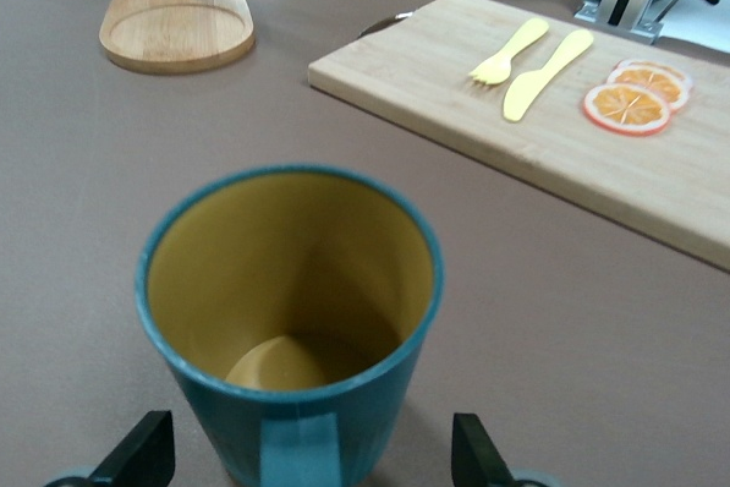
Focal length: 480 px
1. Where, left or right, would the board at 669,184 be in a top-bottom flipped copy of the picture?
Right
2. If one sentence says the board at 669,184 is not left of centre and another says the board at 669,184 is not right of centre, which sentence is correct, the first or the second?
The first
